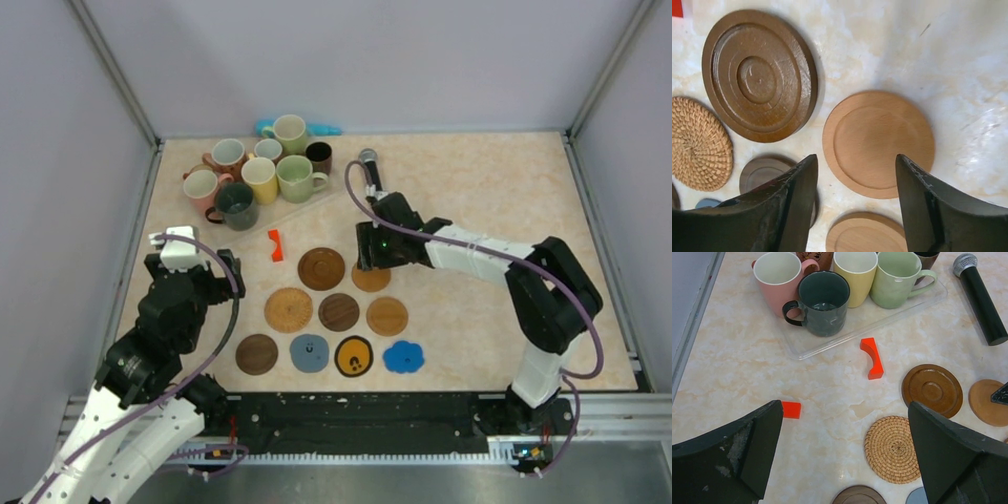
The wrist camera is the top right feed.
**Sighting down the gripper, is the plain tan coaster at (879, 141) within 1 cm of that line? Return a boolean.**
False

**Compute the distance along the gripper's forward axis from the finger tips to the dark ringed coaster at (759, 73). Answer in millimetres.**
79 mm

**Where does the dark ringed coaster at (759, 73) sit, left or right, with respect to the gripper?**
Left

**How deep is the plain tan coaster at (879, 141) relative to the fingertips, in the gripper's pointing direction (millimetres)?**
26 mm

